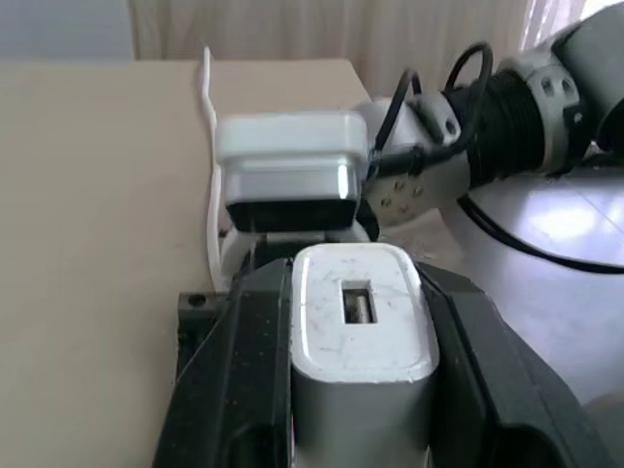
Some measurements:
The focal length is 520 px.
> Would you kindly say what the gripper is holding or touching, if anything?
The gripper is holding a white, rounded block with a small rectangular slot in its top.
> The point at (271, 141) nearer to the lens than the point at (606, 30)? Format: JSON
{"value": true}
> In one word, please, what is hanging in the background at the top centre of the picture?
Curtain
> Out of the point at (521, 352) and the point at (102, 358), which is closer in? Format: JSON
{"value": "point at (521, 352)"}
> Need depth of the point @ (360, 356) from the camera. (Unit: millimetres) Format: JSON
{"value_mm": 75}
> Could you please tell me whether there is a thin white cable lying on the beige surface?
Yes, a thin white cable is lying on the beige surface.
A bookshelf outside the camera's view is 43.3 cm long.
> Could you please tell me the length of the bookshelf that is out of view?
It is 43.3 cm.
